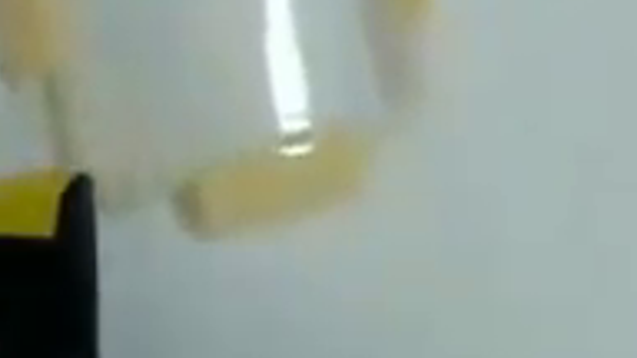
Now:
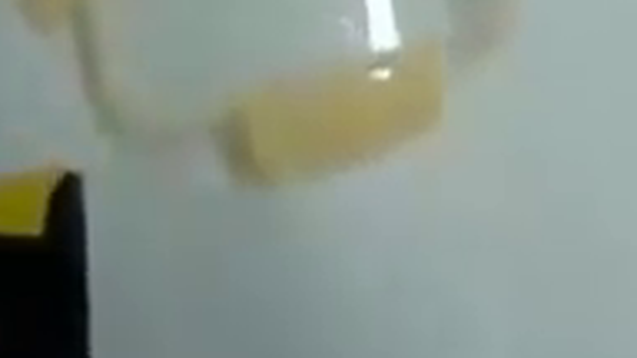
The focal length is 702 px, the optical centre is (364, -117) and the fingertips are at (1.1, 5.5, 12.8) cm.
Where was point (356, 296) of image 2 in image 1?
[287, 337]
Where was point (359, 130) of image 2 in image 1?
[290, 194]
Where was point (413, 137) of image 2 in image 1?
[336, 201]
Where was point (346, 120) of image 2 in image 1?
[279, 185]
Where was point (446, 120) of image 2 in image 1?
[365, 187]
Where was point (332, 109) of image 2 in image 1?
[267, 174]
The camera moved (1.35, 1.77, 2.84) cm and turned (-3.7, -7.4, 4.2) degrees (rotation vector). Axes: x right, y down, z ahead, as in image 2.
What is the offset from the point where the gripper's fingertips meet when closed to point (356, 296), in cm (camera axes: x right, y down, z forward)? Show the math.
Match in image 1: (287, 337)
Lens distortion: too large to triangulate
Estimated depth ~ 18.8 cm
Right of the camera ~ -0.3 cm
Down from the camera ~ 12.7 cm
From the fingertips = (right, down, depth) - fingertips = (-0.3, 12.7, 18.8) - (1.1, 5.5, 12.8) = (-1.4, 7.2, 6.0) cm
Would closing now pinch that exact spot? no
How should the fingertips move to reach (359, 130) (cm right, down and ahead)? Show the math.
Match in image 1: (290, 194)
Lens distortion: too large to triangulate
Estimated depth ~ 20.8 cm
Right of the camera ~ -0.2 cm
Down from the camera ~ 7.7 cm
From the fingertips = (right, down, depth) - fingertips = (-0.2, 7.7, 20.8) - (1.1, 5.5, 12.8) = (-1.3, 2.2, 8.0) cm
Would closing now pinch that exact spot? no
